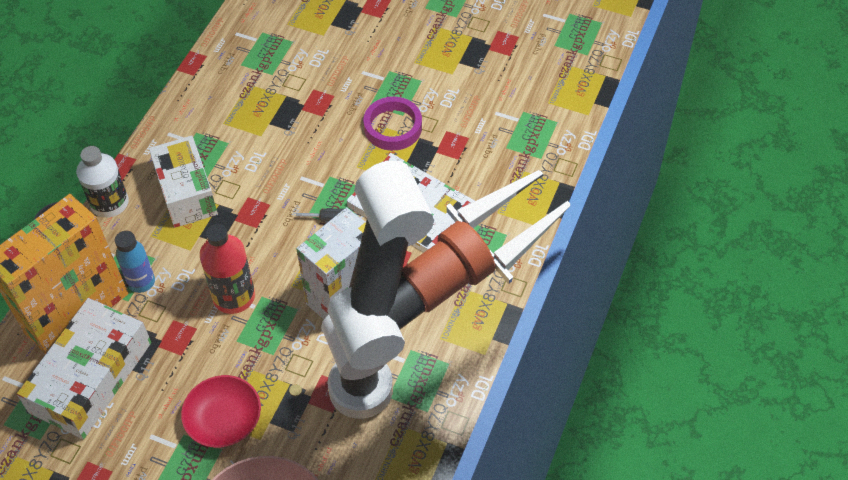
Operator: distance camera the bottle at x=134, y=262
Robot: 177 cm
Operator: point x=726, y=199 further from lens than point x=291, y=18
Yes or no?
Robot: Yes
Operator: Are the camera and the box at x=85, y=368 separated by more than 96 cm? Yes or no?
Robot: Yes
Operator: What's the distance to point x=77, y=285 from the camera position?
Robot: 173 cm
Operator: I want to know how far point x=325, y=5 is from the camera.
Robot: 218 cm
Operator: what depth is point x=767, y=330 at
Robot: 283 cm
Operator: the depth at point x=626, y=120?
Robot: 179 cm
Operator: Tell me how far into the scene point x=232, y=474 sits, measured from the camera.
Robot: 162 cm
